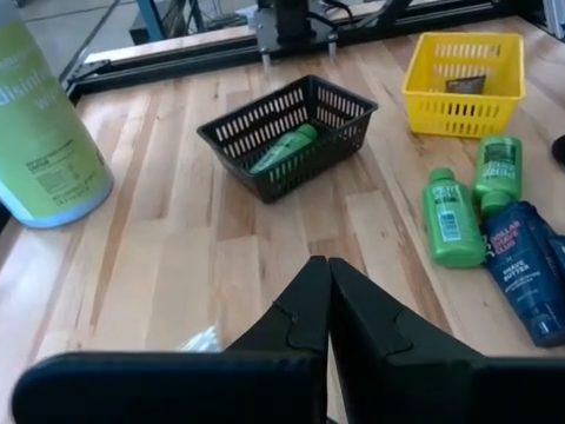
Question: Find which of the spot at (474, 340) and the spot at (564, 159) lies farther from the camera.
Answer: spot at (564, 159)

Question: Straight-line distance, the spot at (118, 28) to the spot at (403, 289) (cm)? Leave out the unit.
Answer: 392.5

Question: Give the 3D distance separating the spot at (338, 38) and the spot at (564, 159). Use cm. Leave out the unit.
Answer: 38.3

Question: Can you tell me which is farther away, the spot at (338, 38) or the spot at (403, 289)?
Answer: spot at (338, 38)

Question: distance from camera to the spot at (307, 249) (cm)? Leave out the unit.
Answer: 33.0

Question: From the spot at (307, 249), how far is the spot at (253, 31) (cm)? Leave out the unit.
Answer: 52.6

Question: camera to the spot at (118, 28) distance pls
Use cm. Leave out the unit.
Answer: 346.0

